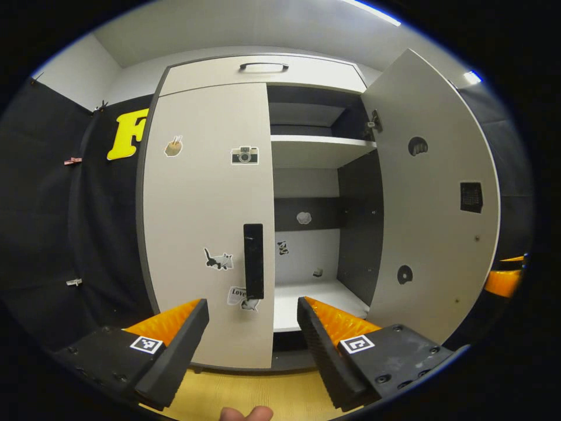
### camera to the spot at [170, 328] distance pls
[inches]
About 3.1 inches

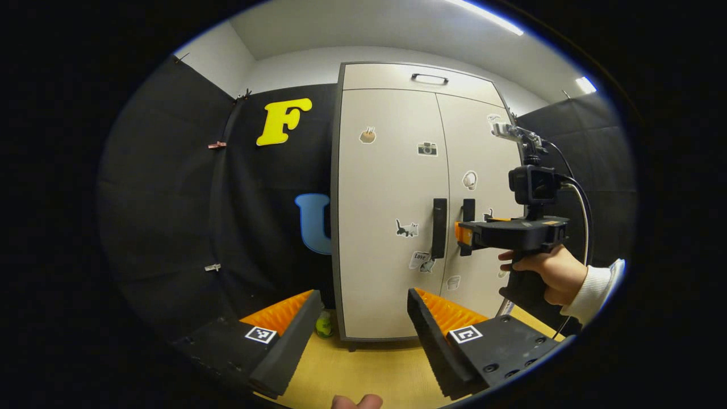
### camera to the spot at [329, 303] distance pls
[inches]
About 32.2 inches

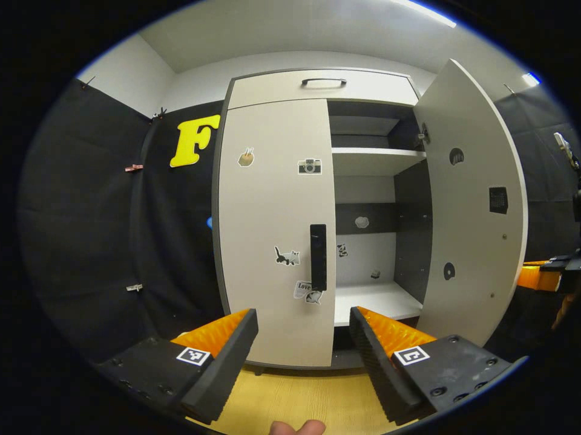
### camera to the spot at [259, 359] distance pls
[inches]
About 16.8 inches

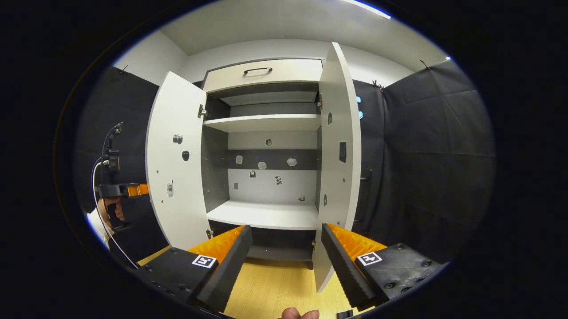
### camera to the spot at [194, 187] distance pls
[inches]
About 16.5 inches

